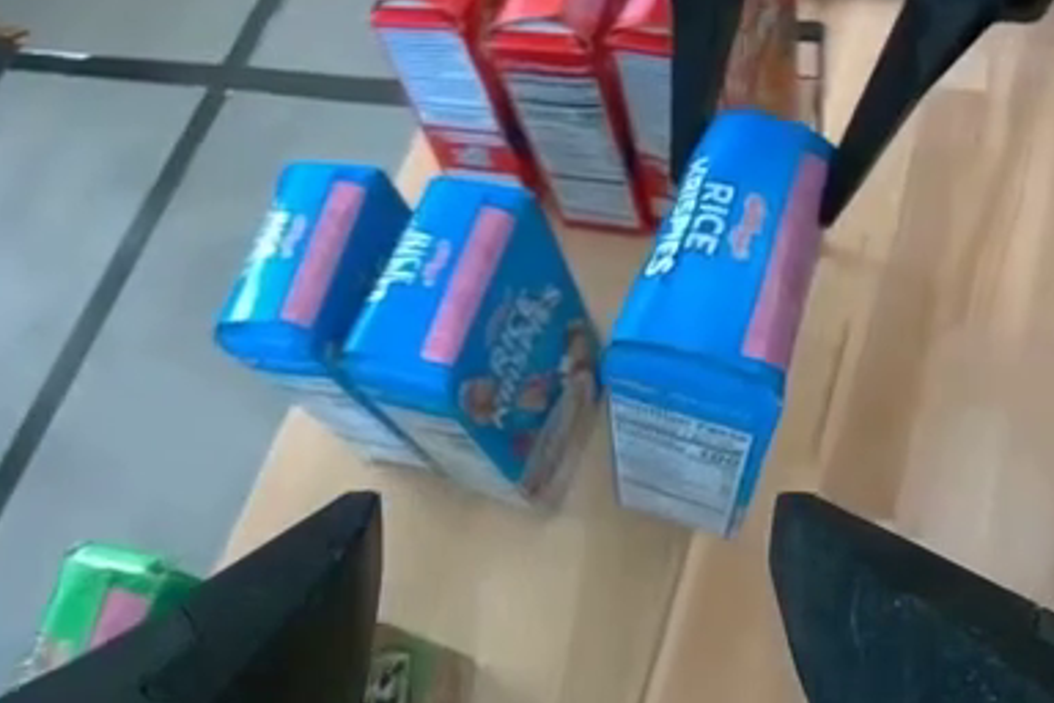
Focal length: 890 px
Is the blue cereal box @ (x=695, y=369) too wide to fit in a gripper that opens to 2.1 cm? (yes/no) Yes
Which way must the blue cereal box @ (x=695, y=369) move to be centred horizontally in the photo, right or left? Left
